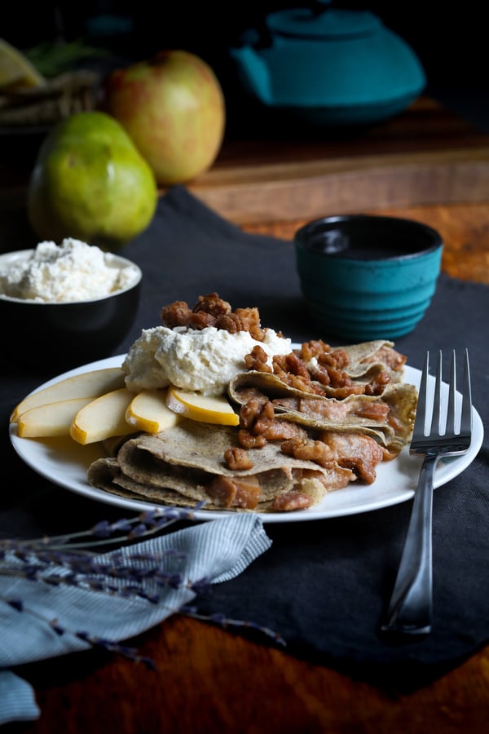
The teal ceramic cup has a width of 8.2 centimeters.
The real-world length of the white plate comes to approximately 19.4 centimeters.
In this image, the depth of the teal ceramic cup is roughly 77.6 centimeters.
